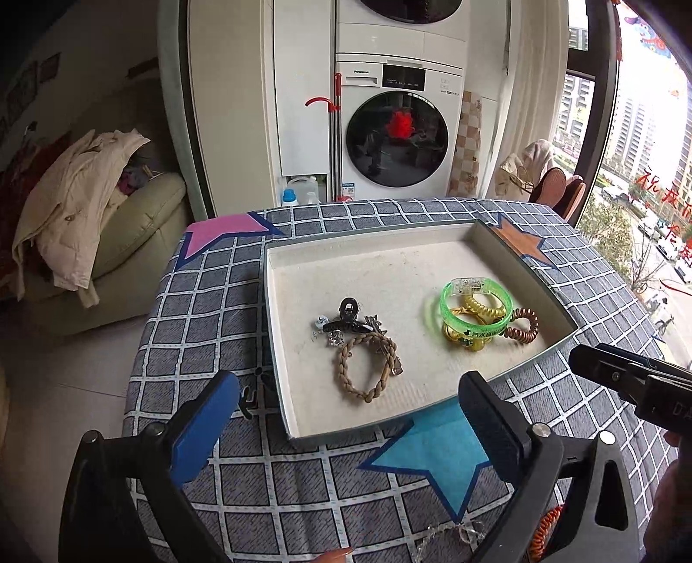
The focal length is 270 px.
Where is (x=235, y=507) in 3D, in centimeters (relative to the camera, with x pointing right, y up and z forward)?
(-8.0, -15.8, 12.8)

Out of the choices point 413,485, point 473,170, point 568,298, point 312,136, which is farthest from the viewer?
point 473,170

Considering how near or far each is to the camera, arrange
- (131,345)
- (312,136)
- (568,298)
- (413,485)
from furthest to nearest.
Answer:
(312,136) → (131,345) → (568,298) → (413,485)

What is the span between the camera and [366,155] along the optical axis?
1.159 m

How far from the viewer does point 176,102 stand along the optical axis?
2.139 ft

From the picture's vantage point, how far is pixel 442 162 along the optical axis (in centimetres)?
121.3

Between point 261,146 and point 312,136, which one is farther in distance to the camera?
point 312,136

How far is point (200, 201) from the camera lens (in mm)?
943

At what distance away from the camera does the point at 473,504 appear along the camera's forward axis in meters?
0.126

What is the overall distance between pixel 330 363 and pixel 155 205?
0.800 metres

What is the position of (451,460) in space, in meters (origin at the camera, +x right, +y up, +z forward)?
(0.078, -0.132, 0.155)

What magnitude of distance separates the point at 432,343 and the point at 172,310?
28.2 centimetres

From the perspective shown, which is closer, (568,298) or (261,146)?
(568,298)

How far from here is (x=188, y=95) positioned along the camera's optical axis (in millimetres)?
647

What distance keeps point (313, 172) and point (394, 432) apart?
126.7 centimetres

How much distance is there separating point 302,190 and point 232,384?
126.0 cm

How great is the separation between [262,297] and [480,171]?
1516 millimetres

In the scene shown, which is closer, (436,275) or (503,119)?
(436,275)

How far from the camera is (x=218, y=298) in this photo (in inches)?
11.00

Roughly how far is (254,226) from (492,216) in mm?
406

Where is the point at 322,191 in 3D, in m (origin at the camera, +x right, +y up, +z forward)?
(-0.115, 0.444, 1.270)

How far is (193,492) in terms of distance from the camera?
13.1 cm

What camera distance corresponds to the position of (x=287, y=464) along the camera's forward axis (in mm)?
157
